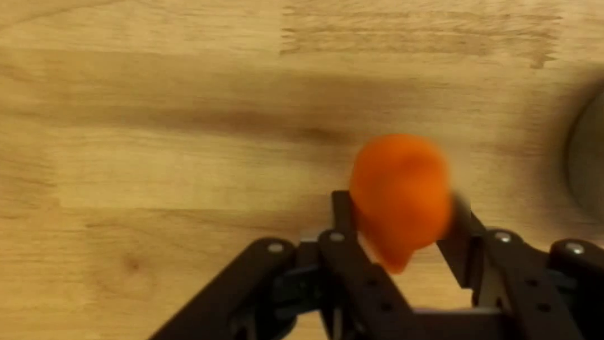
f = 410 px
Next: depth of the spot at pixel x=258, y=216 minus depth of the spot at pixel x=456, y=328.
The spot at pixel x=258, y=216 is more remote from the camera than the spot at pixel x=456, y=328 by 0.126m.
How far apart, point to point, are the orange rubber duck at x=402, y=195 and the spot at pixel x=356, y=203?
Measured in 3D, the distance from the orange rubber duck at x=402, y=195 to the spot at pixel x=356, y=203 is 0.018m.
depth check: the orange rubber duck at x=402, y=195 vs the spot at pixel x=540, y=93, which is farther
Checking the orange rubber duck at x=402, y=195 against the spot at pixel x=540, y=93, the farther from the camera turns out to be the spot at pixel x=540, y=93.
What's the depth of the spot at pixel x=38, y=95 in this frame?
From where the picture was taken, the spot at pixel x=38, y=95 is about 0.200m away.
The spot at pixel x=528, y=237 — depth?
The distance between the lens and the spot at pixel x=528, y=237 is 0.219m.
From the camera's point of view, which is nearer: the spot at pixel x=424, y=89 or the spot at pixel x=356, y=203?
Of the spot at pixel x=424, y=89 and the spot at pixel x=356, y=203, the lower depth value goes to the spot at pixel x=356, y=203.
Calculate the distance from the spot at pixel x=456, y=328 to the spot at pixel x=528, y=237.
A straight line from the spot at pixel x=456, y=328 to the spot at pixel x=528, y=237 would be 0.159m long.
